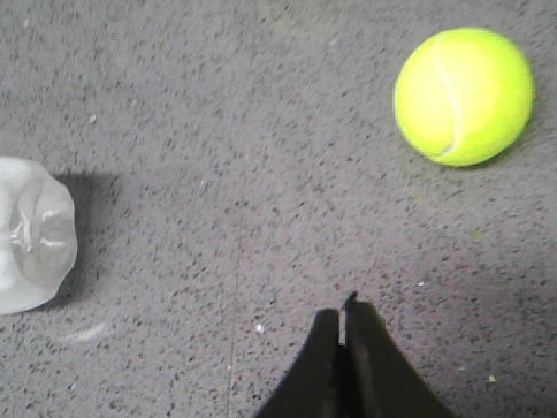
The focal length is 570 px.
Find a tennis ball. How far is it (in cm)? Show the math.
Position in the image: (463, 100)
Edges: (413, 146), (515, 45)
Apparent size = √((515 - 413)² + (146 - 45)²) = 144 px
Actual size ≈ 6.7 cm
Distance = focal length × actual size / apparent size = 570 × 6.7 / 144 = 26.5 cm
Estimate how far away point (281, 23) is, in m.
0.359
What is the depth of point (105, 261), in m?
0.303
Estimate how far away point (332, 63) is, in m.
0.343
